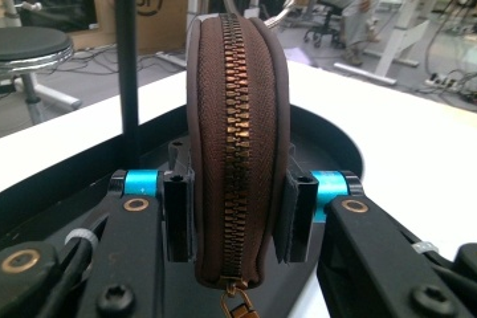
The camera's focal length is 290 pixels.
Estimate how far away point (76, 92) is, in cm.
177.0
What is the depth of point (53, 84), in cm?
183.8
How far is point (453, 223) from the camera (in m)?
0.21
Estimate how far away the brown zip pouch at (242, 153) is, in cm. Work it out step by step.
Real span ≈ 2.7 cm
Endpoints: (191, 156), (287, 152)
Span in pixels = √((287 - 191)² + (156 - 152)²) = 96 px
Depth = focal length · real span / span in pixels = 290 · 2.7 / 96 = 8.2 cm
